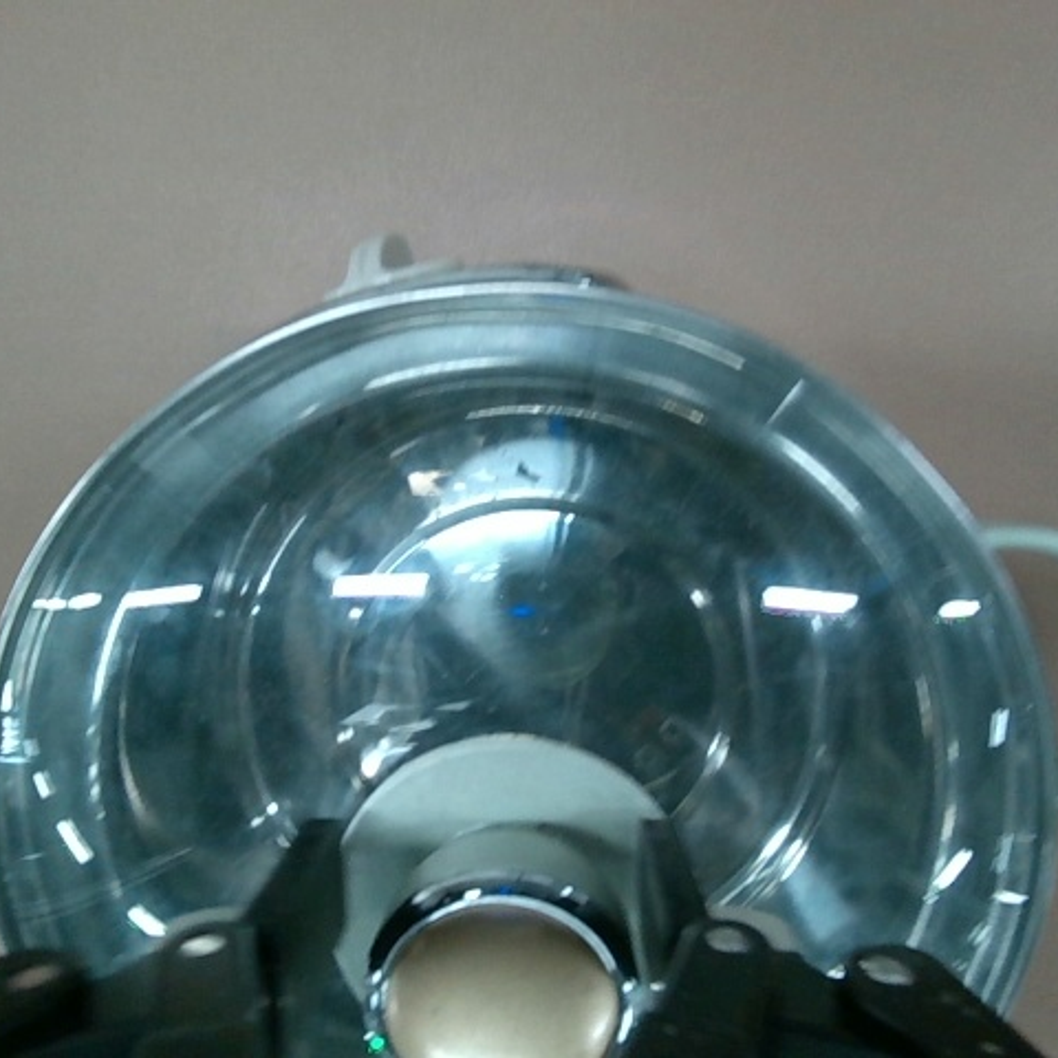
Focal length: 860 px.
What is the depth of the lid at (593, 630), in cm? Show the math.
Physical span ≈ 21.9 cm
Edges: (7, 609), (1029, 647)
Apparent span = sqrt((1029 - 7)^2 + (647 - 609)^2) = 1023 px
Distance from the camera = focal length * physical span / apparent span = 860 * 21.9 / 1023 = 18.4 cm
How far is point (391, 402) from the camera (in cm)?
18.6
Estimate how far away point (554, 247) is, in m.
0.30
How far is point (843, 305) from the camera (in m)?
0.30
